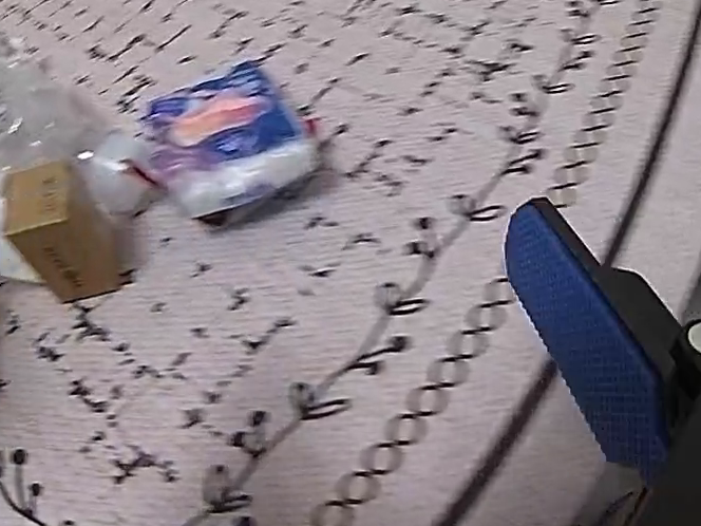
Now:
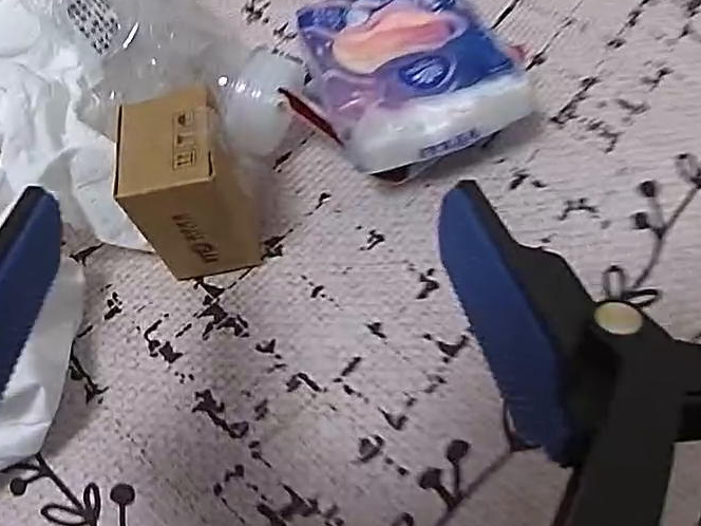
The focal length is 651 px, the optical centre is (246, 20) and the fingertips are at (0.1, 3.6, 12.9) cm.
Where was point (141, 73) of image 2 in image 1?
[28, 152]
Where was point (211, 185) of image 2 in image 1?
[66, 227]
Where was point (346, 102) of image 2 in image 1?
[170, 167]
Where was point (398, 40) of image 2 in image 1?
[219, 120]
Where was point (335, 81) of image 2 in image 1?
[163, 152]
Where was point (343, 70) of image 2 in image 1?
[172, 144]
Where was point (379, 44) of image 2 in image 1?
[205, 124]
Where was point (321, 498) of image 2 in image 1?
[159, 454]
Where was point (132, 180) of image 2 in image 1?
[13, 224]
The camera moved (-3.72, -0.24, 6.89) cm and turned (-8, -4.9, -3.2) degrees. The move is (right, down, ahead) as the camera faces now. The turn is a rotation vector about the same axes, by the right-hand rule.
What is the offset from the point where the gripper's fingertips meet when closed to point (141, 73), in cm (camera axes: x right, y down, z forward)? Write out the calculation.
In image 1: (28, 152)
Lens distortion: too large to triangulate
Depth ≈ 18.4 cm
Right of the camera = (x − centre x) × depth ÷ focal length = (141 − 246) × 18.4 ÷ 651 = -3.0 cm
Down from the camera = (y − centre y) × depth ÷ focal length = (73 − 20) × 18.4 ÷ 651 = 1.5 cm
Offset = (right, down, depth) − fingertips = (-3.0, 1.5, 18.4) − (0.1, 3.6, 12.9) = (-3.1, -2.1, 5.5) cm
Would the fingertips close on that exact spot? no
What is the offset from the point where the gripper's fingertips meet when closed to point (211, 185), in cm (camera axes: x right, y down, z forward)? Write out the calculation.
In image 1: (66, 227)
Lens distortion: too large to triangulate
Depth ≈ 15.1 cm
Right of the camera = (x − centre x) × depth ÷ focal length = (211 − 246) × 15.1 ÷ 651 = -0.8 cm
Down from the camera = (y − centre y) × depth ÷ focal length = (185 − 20) × 15.1 ÷ 651 = 3.8 cm
Offset = (right, down, depth) − fingertips = (-0.8, 3.8, 15.1) − (0.1, 3.6, 12.9) = (-0.9, 0.2, 2.2) cm
Would the fingertips close on that exact spot? no
